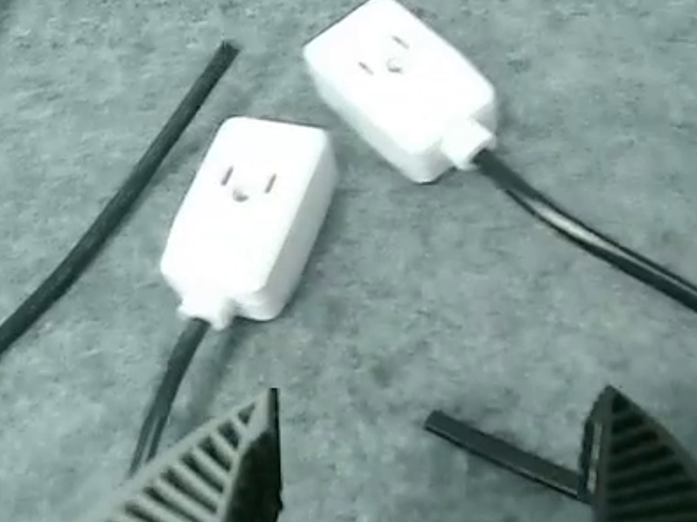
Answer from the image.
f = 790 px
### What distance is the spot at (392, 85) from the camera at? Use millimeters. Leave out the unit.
204

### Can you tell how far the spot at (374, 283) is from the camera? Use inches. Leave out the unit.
7.8

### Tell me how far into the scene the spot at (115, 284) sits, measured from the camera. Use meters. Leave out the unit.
0.214

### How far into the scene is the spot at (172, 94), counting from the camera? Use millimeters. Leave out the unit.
245

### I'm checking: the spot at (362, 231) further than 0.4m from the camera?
No.

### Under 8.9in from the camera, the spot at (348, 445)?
Yes.

